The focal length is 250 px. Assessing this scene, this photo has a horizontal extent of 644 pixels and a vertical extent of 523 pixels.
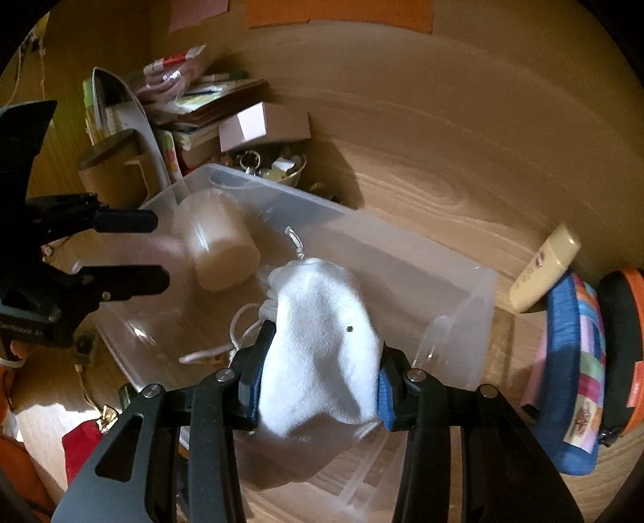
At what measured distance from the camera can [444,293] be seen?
151 millimetres

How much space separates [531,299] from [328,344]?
223 millimetres

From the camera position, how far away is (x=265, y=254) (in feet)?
0.766

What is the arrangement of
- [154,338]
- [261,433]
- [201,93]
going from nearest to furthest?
[261,433], [154,338], [201,93]

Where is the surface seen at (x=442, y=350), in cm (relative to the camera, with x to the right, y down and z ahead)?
(8.7, 5.8, 15.2)

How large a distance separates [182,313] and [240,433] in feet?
0.506

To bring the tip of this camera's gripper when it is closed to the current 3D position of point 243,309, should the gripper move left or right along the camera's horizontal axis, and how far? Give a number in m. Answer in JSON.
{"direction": "left", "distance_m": 0.061}

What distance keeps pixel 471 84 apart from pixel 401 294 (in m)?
0.190

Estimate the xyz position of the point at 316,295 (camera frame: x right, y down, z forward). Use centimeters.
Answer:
(-0.1, 1.1, 9.6)

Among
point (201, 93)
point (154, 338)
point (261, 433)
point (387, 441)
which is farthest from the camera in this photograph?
point (201, 93)

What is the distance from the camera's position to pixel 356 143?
0.773 feet

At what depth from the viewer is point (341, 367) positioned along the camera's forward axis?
0.082 m

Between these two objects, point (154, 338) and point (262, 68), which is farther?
point (262, 68)

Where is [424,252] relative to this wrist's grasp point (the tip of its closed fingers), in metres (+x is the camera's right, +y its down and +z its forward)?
(0.063, -0.045, 0.011)

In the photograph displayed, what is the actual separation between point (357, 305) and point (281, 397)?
0.146ft

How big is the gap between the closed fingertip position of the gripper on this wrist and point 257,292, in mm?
94

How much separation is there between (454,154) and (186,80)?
285 millimetres

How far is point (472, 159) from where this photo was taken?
0.588 ft

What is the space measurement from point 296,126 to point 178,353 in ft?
0.784

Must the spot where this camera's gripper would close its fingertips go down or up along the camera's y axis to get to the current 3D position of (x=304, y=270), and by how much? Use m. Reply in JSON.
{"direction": "up", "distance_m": 0.035}

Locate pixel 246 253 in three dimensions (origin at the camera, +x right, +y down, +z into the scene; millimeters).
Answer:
(-53, -10, 175)

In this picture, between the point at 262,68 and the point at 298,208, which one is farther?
the point at 262,68

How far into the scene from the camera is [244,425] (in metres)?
0.063

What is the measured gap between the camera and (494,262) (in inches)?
8.93

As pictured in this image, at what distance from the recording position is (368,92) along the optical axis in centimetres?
19.0

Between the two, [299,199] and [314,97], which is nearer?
[299,199]

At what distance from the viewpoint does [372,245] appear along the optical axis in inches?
6.35
